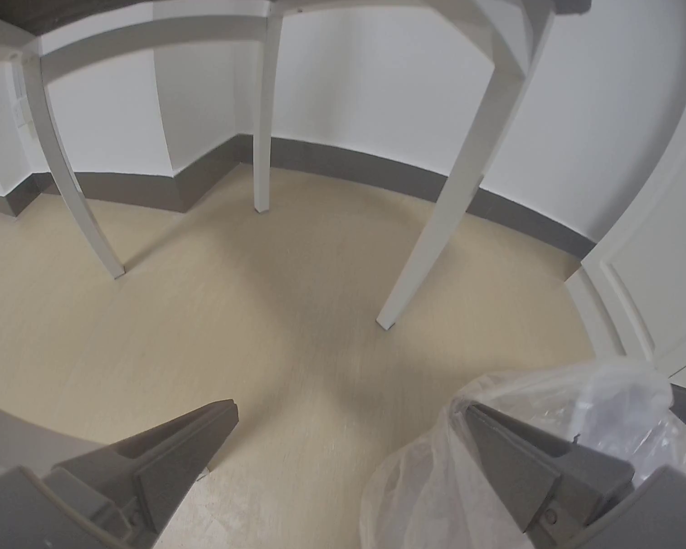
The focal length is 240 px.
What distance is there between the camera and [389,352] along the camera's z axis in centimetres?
33.7

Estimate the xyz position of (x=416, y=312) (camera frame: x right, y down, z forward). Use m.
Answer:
(0.129, 0.066, 0.397)

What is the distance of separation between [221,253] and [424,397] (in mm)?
422

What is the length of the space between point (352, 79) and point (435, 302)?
1.807 feet

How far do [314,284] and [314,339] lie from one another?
10.3 cm

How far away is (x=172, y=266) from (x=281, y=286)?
0.694ft

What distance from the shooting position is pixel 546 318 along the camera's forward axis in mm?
450

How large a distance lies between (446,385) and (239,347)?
310 mm

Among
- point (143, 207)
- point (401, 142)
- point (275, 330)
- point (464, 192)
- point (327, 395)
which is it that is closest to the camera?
point (464, 192)

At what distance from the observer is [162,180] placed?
407 mm

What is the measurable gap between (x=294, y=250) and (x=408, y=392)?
12.48 inches

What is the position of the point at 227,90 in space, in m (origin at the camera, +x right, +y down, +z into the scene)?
(-0.294, -0.477, 0.475)

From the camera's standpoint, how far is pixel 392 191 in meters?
0.683

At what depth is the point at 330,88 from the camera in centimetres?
49.7

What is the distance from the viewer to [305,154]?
633 millimetres

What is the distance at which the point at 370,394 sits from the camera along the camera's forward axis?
29.0 cm

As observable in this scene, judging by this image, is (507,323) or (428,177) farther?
(428,177)

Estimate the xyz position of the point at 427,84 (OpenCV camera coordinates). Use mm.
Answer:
(203, -461, 458)

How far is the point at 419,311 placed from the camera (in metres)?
0.400

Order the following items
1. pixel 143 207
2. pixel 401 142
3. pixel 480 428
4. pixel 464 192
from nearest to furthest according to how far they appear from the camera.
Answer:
pixel 480 428 → pixel 464 192 → pixel 143 207 → pixel 401 142

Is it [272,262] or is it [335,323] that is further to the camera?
[272,262]

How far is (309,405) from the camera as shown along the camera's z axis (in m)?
0.269

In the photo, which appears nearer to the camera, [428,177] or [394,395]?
[394,395]
